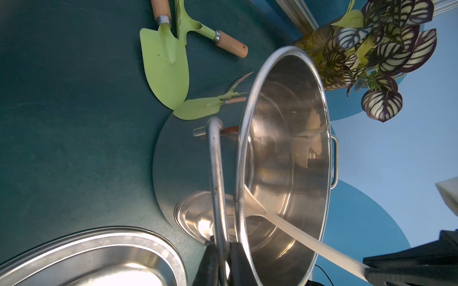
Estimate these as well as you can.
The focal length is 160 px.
To center the gripper on the green trowel located at (163, 49), go left or right?
Options: left | right
-> left
What lateral offset do the fingertips have to make up to be aligned with the pot located at (274, 145)?
Options: 3.6 in to the left | 3.6 in to the right
-> 3.6 in to the right
would 10 in of forward travel leave the gripper short of the pot located at (274, 145)
Options: Yes | No
-> No
Along the gripper's axis, how far is the green trowel located at (163, 49) ahead of the jaws?
Options: 15.2 in | 7.9 in
-> 7.9 in
In the wrist cam, what up/down offset separates the end effector's pointing axis from the green trowel located at (163, 49)?
Options: 4.1 in up | 4.1 in down
-> 4.1 in up
